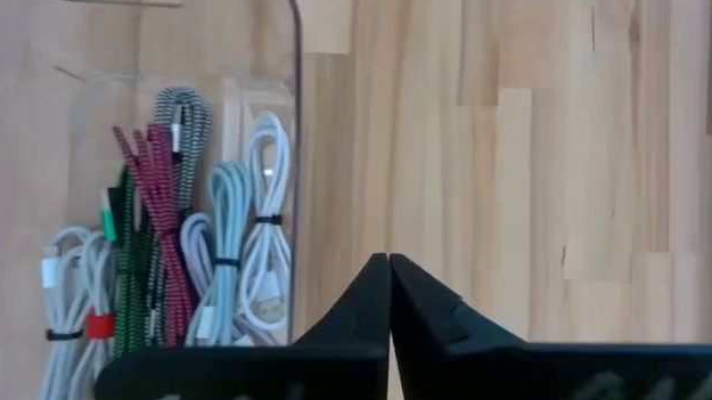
The camera is separated from the tray wall near <296, 133> by 0.235 meters.
The distance between the lens and the point at <597, 187> is 0.238 meters.
The distance between the camera and the point at <647, 250> comes out to 0.238 meters.
The point at <622, 313> has a depth from the camera of 0.237 meters.
distance from the tray wall near <296, 133> to the point at <647, 250> is roughly 0.237 meters
The point at <493, 145> appears at a camera distance of 0.237 meters.
From the point at <117, 351> to the point at <193, 210> it is 0.090 meters.
